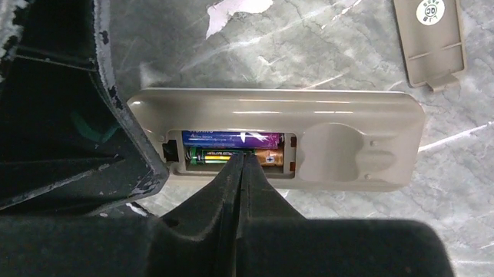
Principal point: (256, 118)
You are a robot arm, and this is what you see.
Input: In the camera's frame, with x right, y up, z forward, what is the (x, y, z) position of the battery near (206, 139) in millimetres?
Output: [-22, -9, 145]
